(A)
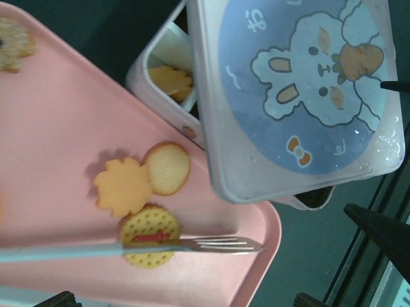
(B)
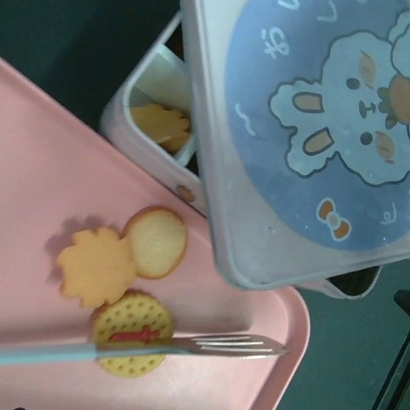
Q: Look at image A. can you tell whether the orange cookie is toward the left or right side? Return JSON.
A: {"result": "left"}
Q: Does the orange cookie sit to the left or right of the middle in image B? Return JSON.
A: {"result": "left"}
